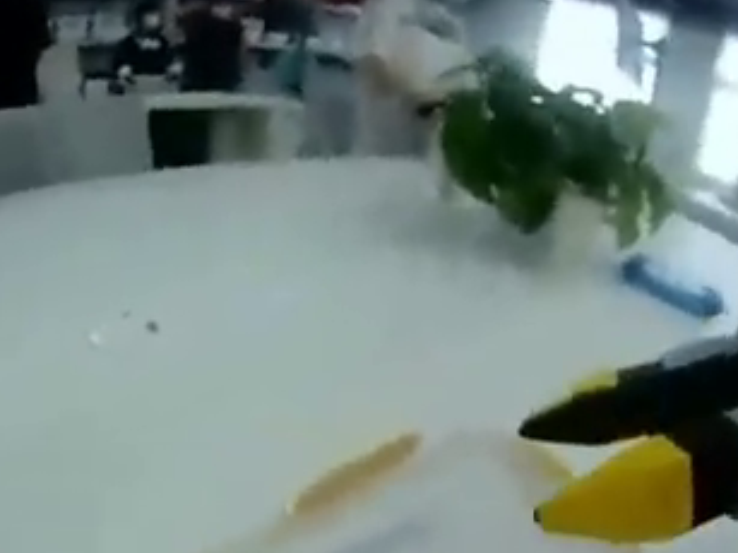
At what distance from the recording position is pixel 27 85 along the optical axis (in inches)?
60.29

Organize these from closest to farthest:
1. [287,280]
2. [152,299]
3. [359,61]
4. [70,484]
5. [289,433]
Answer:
[70,484]
[289,433]
[152,299]
[287,280]
[359,61]

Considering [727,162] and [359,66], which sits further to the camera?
[727,162]

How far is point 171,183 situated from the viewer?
0.87 meters

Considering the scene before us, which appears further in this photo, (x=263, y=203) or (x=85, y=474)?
(x=263, y=203)

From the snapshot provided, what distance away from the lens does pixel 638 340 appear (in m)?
0.54

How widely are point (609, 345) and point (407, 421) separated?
29.0 cm

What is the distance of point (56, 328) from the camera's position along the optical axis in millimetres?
385

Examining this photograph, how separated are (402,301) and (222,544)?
1.097 ft

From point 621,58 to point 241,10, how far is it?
2.93 metres

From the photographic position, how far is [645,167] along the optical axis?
2.208ft

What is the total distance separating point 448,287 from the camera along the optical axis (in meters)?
0.57

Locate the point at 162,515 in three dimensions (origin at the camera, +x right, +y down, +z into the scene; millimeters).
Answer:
(-108, 123, 232)

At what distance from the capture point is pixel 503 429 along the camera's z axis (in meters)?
0.35

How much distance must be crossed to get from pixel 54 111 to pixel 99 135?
106mm

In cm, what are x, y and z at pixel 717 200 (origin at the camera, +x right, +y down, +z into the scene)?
(287.9, -76.3, 350.8)

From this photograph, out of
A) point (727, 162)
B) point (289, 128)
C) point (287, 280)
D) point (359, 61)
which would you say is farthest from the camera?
point (727, 162)

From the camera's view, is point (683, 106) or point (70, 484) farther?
point (683, 106)

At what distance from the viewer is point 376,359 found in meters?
0.41

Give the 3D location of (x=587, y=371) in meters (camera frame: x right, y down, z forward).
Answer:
(0.207, 0.081, 0.445)

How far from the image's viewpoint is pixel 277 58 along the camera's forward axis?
385.8cm

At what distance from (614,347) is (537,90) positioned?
373 mm

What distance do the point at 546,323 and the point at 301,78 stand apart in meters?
3.92
